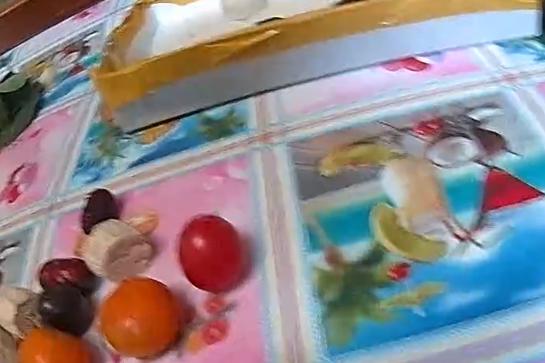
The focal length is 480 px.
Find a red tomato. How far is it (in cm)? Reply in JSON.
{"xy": [212, 252], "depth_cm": 19.0}
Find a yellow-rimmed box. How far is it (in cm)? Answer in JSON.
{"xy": [310, 35], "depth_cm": 25.5}
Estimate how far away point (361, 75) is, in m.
0.277
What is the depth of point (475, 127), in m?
0.223
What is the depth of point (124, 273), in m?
0.221
